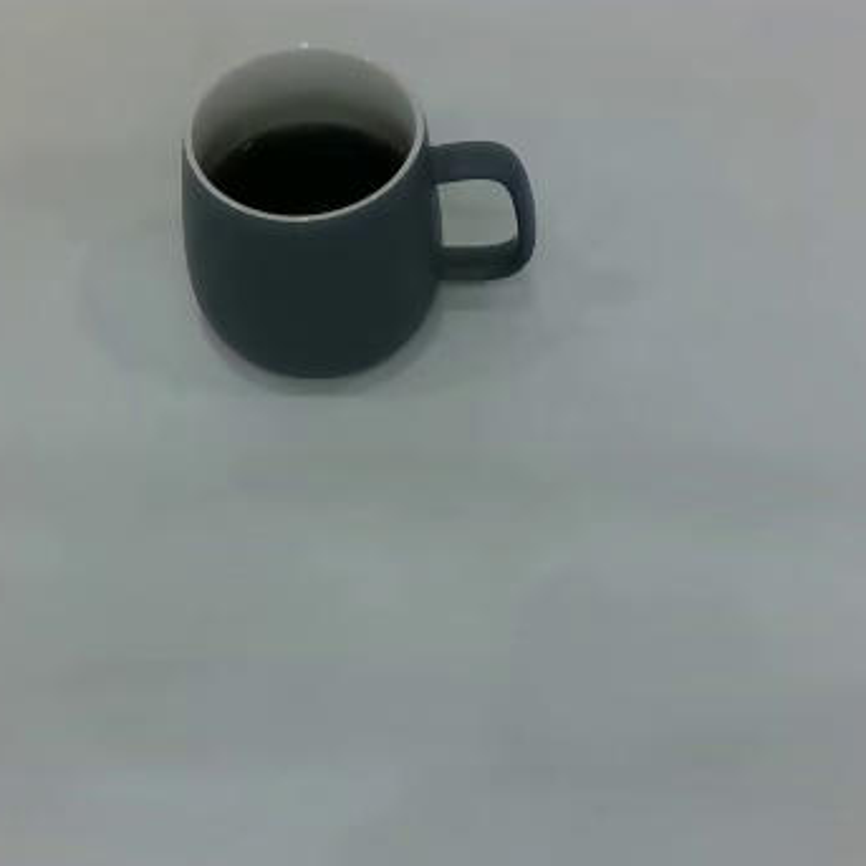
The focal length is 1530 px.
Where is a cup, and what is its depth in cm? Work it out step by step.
Pixel: (311, 284)
Edge pixels: (246, 63), (419, 324)
Apparent size = √((419 − 246)² + (324 − 63)²) = 313 px
Real size ≈ 11.2 cm
Depth = focal length × real size / apparent size = 1530 × 11.2 / 313 = 54.7 cm
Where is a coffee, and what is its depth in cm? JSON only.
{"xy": [301, 170], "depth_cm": 57.1}
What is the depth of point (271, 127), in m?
0.56
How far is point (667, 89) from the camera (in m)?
0.65
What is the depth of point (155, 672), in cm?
52.4
